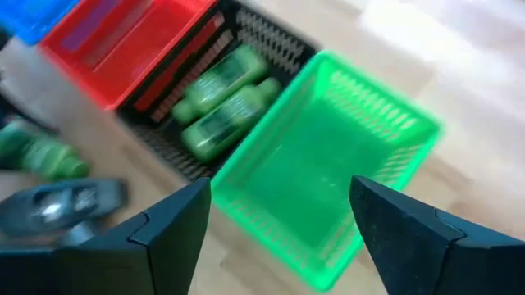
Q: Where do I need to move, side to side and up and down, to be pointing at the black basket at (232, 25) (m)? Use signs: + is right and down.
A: [-0.039, -0.075]
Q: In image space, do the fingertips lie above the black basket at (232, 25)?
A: no
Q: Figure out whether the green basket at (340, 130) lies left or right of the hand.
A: right
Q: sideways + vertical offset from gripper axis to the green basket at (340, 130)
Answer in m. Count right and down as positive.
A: [0.066, 0.021]
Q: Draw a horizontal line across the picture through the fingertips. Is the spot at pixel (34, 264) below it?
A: yes
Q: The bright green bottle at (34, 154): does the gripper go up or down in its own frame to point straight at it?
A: down
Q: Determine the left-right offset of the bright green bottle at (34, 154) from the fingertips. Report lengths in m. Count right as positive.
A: -0.233
